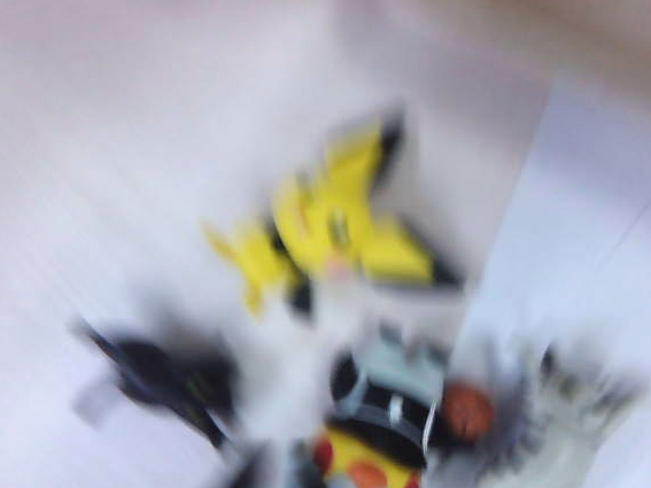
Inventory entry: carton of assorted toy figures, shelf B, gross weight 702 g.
Input: Can you tell how far the point at (168, 269) is from the camera (centimeters)? Return JSON.
Output: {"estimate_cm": 19.3}
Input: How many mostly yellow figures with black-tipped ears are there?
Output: There is one.
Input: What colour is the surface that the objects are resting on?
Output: The surface is a pale, whitish colour.
Input: Tell me how much more distant the point at (372, 217) is than the point at (508, 483). Give it in centimeters. Return JSON.
Output: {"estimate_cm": 3.4}
Input: From the camera, how far is the point seen at (392, 421) (centimeters)? Return JSON.
Output: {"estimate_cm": 14.3}
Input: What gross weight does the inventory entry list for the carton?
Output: The listed gross weight is 702 g.
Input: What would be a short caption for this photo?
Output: Blurry toy figures on a pale surface
